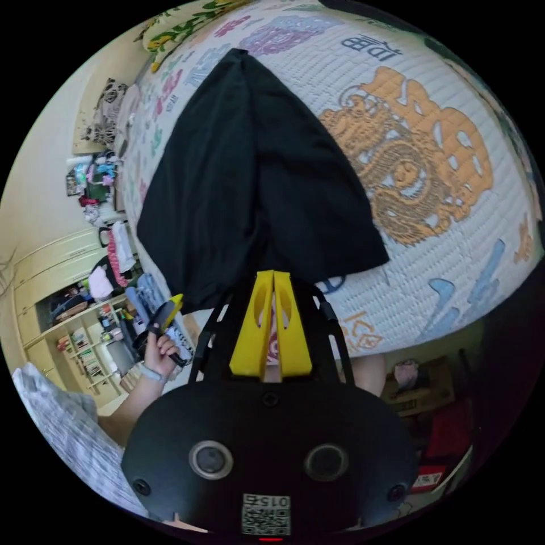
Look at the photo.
Q: how far is point (377, 292) from point (296, 393) in real life
Roughly is fine.
A: About 14cm apart.
Q: depth check: point (357, 208) vs point (173, 231), which is farther
A: Point (173, 231) is more distant.
Q: If I drew a straight line from point (152, 215) to point (173, 231), how long would it be? Roughly is fine.
A: Best guess: 16cm.
Q: Estimate depth: point (377, 292). Roughly is fine.
A: Looks like 14cm.
Q: Would you say point (398, 297) is behind point (152, 215), depth-wise, from the camera's view?
A: nope
